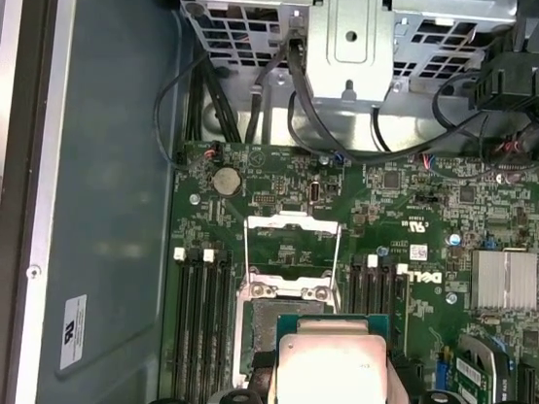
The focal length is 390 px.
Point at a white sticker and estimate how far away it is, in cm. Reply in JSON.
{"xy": [74, 306], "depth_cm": 17.1}
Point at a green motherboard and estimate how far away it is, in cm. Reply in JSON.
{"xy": [422, 238], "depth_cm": 28.9}
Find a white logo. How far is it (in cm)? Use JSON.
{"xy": [422, 277], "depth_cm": 28.7}
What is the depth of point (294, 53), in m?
0.23
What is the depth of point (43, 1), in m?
0.14
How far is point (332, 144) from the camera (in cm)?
25.0
